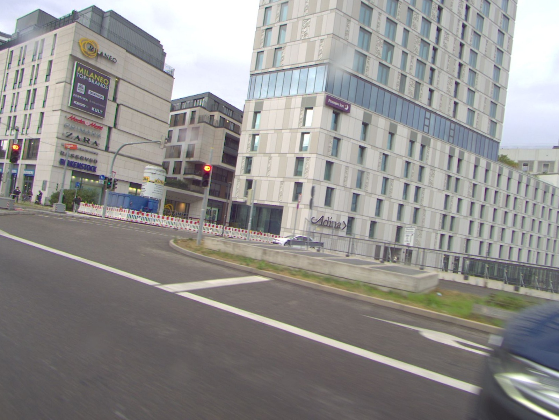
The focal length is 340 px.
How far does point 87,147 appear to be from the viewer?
147ft

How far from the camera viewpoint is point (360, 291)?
28.4ft

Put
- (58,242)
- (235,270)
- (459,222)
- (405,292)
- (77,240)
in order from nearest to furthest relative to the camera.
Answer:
(405,292), (235,270), (58,242), (77,240), (459,222)

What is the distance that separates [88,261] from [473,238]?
58725mm

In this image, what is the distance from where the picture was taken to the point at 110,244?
11.3 metres

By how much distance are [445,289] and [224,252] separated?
7810 mm

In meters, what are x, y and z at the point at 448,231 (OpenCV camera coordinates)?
(25.76, 3.08, 51.21)

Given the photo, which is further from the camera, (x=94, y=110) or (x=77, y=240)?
(x=94, y=110)

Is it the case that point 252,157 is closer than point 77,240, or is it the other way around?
point 77,240

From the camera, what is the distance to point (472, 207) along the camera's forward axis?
54.6 m

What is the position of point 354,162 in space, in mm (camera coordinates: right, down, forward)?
(9289, -5625, 42144)

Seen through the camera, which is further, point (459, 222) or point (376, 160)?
point (459, 222)

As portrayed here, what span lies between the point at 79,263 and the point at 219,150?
184 feet

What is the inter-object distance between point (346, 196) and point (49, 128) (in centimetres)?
3702

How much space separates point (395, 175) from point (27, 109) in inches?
1966

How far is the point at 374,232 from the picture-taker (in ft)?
146

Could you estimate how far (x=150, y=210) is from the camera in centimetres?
3391

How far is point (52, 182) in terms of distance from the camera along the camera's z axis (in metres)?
42.2

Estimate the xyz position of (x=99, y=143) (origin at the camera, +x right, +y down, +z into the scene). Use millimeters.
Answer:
(-23373, -8336, 46348)

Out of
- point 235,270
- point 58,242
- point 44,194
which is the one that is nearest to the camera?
point 235,270

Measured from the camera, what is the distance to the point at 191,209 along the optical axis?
62.8m

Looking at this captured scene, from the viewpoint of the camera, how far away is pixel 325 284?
350 inches

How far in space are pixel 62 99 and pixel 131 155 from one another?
34.0ft
